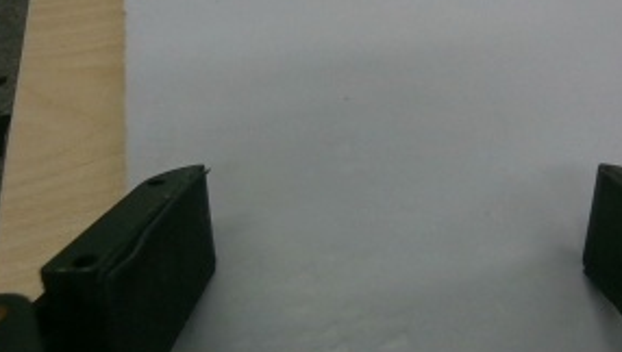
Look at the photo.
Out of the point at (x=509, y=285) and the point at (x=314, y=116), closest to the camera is the point at (x=509, y=285).
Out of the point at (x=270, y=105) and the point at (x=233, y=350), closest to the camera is the point at (x=233, y=350).
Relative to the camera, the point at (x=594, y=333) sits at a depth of 0.09 meters.
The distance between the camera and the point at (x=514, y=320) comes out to 0.09 meters.
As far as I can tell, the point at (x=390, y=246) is 0.10 meters from the camera.
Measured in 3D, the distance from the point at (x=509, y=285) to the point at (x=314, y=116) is 0.06 meters.
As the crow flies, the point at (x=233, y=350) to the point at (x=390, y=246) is 0.04 meters.
